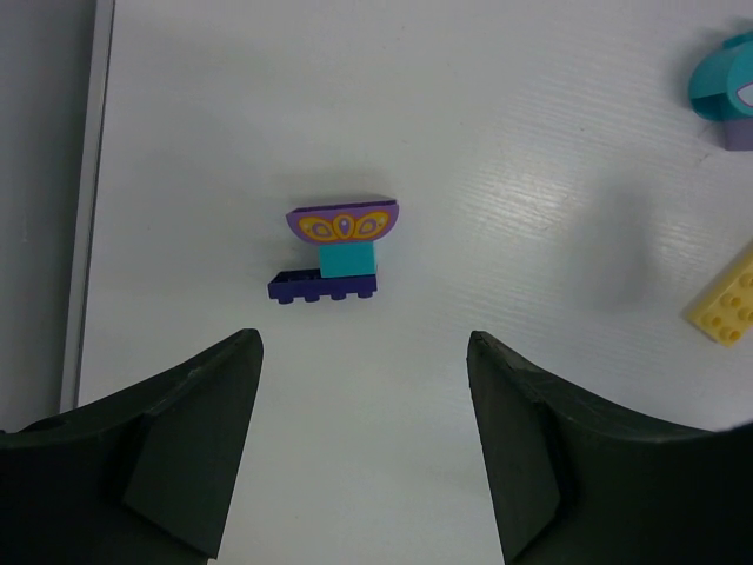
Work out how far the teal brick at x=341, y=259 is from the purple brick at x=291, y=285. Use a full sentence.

As the crow flies, the teal brick at x=341, y=259 to the purple brick at x=291, y=285 is 33 millimetres.

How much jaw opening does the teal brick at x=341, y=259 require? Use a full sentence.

The width across the teal brick at x=341, y=259 works out to 18 millimetres.

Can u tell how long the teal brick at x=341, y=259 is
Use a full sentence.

Tip to tip, the teal brick at x=341, y=259 measures about 31 millimetres.

